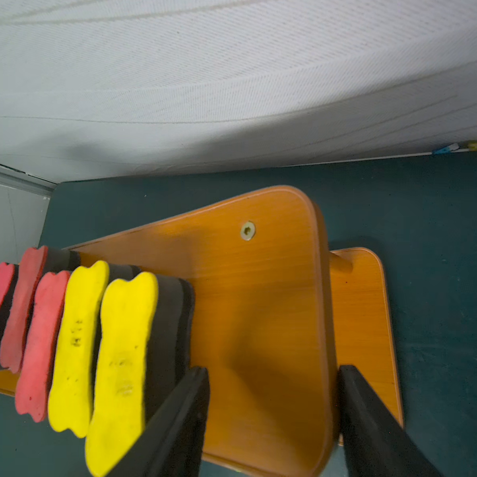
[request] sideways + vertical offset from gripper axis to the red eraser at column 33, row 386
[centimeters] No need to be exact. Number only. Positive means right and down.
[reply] (-12, 4)
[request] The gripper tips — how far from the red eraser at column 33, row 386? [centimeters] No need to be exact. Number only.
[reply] 13
